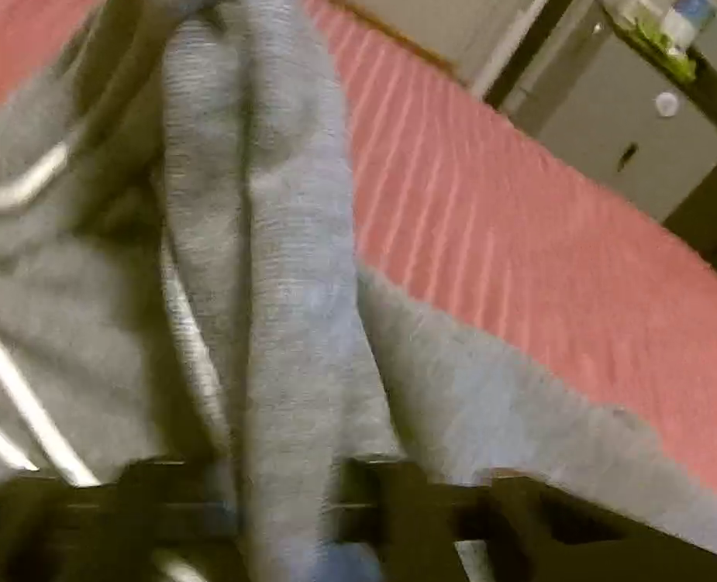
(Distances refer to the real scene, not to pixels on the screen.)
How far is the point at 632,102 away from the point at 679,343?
1034 mm

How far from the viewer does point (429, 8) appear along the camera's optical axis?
1.646 meters

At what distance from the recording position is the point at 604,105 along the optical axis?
1213 mm

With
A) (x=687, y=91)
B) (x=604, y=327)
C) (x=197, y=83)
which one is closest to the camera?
(x=197, y=83)

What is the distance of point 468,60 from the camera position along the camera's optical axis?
1643 millimetres

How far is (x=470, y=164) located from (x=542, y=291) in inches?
3.49

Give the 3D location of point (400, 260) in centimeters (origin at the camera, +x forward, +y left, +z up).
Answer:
(25.9, -1.9, 1.4)

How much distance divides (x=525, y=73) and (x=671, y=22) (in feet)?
1.543

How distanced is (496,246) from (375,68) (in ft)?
0.469

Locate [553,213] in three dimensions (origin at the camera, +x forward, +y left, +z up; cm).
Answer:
(36.1, -12.7, 4.9)

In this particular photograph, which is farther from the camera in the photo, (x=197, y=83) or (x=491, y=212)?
(x=491, y=212)

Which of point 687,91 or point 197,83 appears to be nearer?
point 197,83

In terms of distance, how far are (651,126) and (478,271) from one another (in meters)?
1.174

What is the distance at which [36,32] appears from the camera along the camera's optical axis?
23.9 centimetres

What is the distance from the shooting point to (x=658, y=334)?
0.346 metres

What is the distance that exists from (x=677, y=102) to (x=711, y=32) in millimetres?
332

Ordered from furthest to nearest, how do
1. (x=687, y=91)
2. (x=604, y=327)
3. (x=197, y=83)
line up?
(x=687, y=91) → (x=604, y=327) → (x=197, y=83)

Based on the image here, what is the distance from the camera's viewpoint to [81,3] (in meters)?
0.267

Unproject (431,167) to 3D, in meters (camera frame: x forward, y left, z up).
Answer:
(0.315, -0.041, 0.067)

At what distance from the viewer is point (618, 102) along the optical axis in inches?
47.16

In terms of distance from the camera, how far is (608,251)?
1.226ft

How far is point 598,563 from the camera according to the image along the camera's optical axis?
0.218 ft
